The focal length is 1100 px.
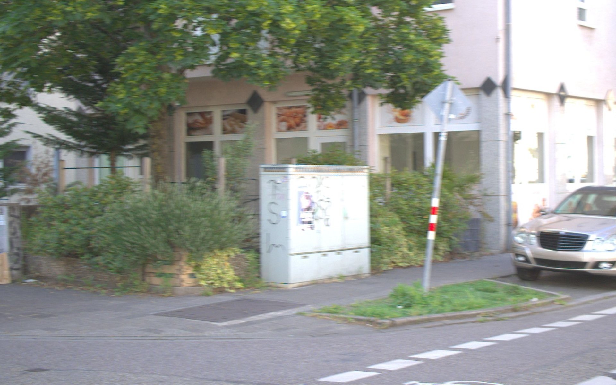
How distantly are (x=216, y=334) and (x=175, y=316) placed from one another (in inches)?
42.9

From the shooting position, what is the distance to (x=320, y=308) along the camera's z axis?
12974mm

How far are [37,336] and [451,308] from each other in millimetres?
4829

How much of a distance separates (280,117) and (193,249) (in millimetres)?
10966

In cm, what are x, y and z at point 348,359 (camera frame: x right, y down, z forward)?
(37, 147, 953)

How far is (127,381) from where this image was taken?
8299mm

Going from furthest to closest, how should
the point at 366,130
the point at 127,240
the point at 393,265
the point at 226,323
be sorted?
the point at 366,130 > the point at 393,265 > the point at 127,240 > the point at 226,323

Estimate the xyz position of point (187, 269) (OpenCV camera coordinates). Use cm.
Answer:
(-153, 103, 1413)

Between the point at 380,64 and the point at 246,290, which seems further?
the point at 380,64

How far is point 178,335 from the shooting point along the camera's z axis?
1118 centimetres

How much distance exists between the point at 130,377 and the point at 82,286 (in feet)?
21.8

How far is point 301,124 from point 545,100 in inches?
210

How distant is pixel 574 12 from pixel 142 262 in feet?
42.2

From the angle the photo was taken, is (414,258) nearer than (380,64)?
No

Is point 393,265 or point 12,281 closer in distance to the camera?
point 12,281

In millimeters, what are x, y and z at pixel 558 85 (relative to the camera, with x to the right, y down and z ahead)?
(5255, -2122, 22844)

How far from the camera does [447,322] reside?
1201 centimetres

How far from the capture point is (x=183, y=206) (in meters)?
13.8

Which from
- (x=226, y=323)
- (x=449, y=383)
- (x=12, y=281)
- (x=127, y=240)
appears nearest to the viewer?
(x=449, y=383)

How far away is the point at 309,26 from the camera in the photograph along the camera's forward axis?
14.5m

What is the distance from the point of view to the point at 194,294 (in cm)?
1407

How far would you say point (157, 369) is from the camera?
900 centimetres

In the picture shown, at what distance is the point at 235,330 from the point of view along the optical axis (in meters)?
11.5
